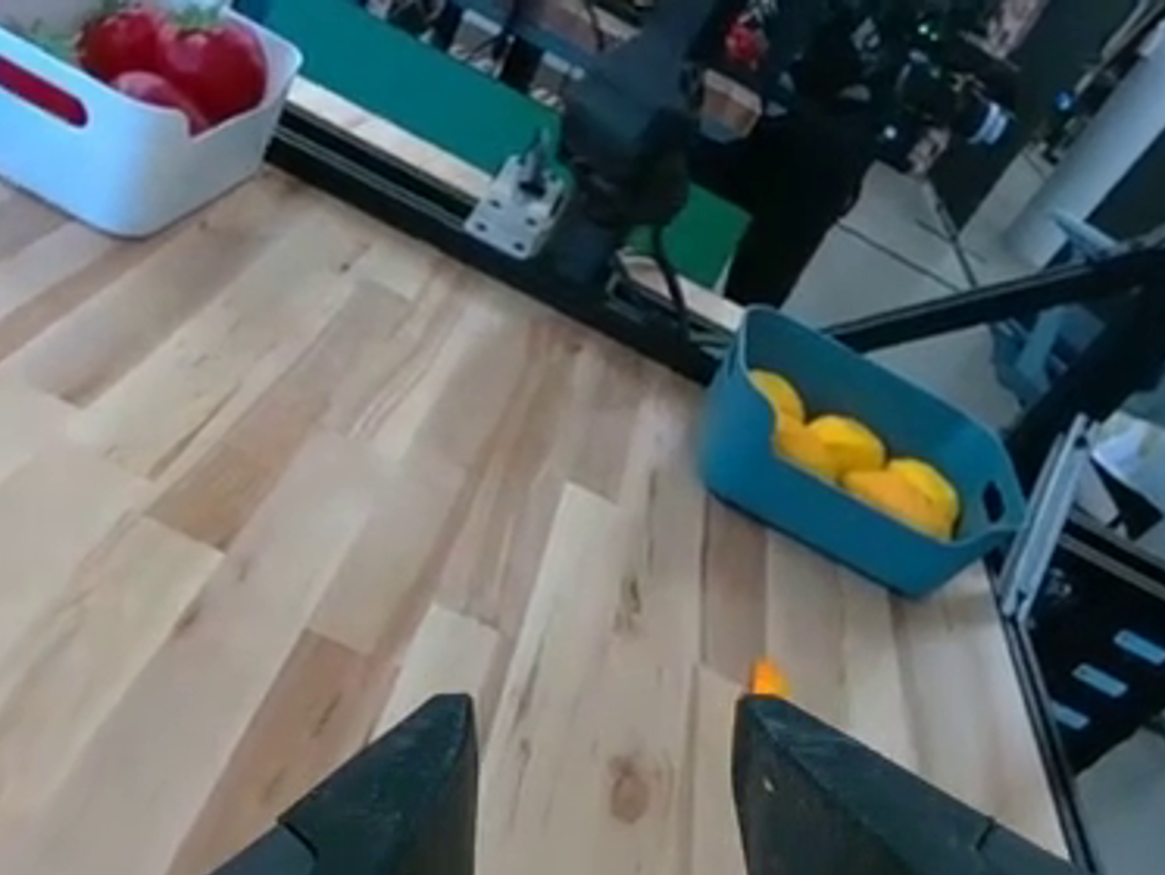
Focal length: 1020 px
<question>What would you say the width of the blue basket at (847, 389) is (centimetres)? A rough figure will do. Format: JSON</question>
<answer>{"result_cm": 20}</answer>
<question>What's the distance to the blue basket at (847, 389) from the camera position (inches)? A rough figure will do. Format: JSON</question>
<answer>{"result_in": 28}</answer>
